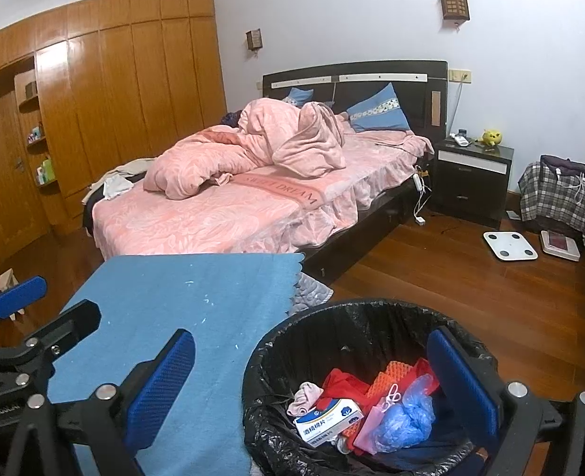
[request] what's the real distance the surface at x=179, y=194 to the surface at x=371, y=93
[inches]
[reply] 66.9 in.
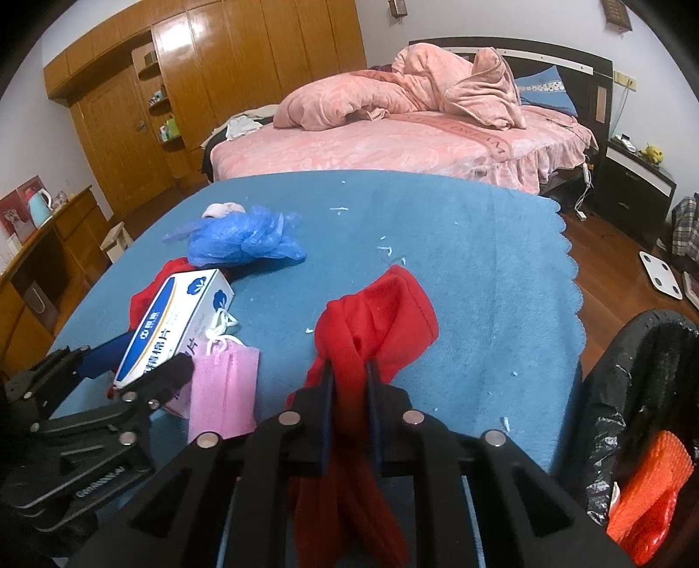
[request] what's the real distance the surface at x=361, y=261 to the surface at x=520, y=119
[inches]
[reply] 39.2 in.
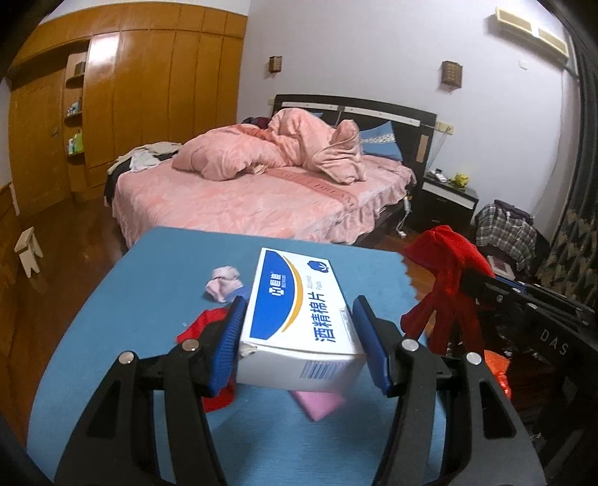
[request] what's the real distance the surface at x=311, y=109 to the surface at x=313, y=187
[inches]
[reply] 72.8 in.
